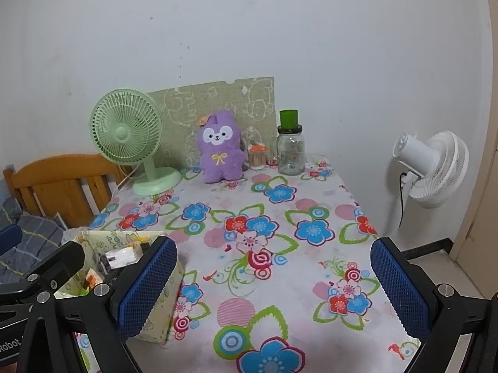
<question>Which side of the white fan is the midpoint between the purple plush toy and the white fan, left or right?</question>
<answer>left</answer>
<question>If something struck the white fan on its left as seen in the photo, would the white fan move toward the middle or the edge of the frame?</question>
<answer>the edge</answer>
<question>The box located at (95, 242) should sit in the middle of the final image. Trimming is not allowed, only adding canvas: which side, left or right?</question>
<answer>left</answer>
